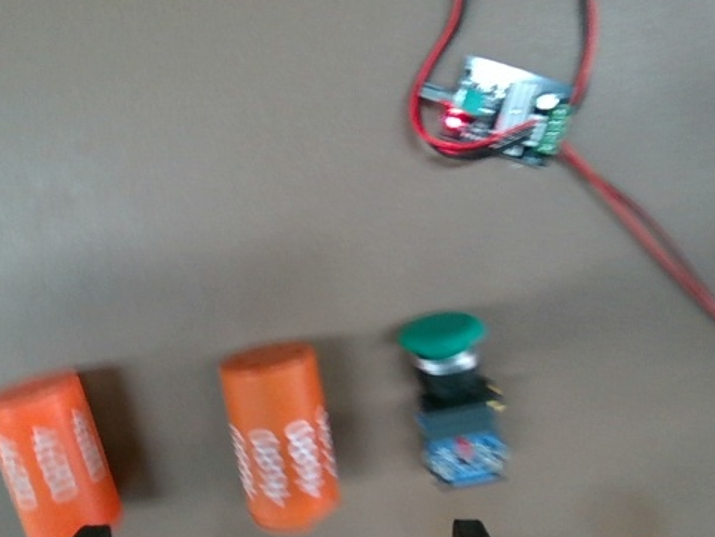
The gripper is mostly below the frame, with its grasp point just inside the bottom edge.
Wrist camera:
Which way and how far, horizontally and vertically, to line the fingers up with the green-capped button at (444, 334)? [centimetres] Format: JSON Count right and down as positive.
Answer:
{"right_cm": 6.5, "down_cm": -4.6}
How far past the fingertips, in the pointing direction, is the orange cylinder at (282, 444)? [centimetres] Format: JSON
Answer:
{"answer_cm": 9.4}
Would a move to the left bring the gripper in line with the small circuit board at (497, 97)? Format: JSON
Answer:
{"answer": false}
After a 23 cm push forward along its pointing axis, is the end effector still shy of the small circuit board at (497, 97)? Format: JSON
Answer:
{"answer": false}
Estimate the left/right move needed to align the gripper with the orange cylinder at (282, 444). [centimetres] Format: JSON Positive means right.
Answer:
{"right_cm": -0.8}
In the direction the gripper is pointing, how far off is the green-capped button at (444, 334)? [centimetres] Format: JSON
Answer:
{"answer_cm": 9.9}
